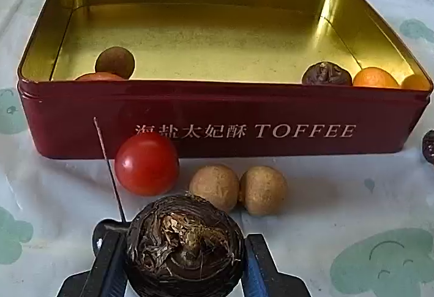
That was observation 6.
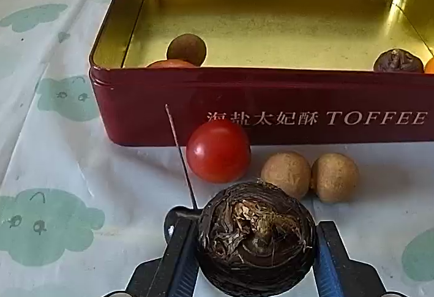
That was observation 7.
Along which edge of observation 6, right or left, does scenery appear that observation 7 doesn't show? right
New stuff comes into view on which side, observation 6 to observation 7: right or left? left
